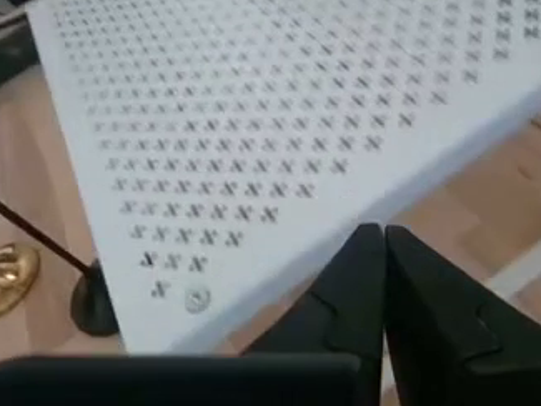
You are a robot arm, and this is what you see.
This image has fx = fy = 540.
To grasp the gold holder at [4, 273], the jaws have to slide left.
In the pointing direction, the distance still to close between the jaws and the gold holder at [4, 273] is 27.8 centimetres.
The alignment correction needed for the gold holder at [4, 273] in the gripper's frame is 28.0 centimetres to the left and 18.8 centimetres down.
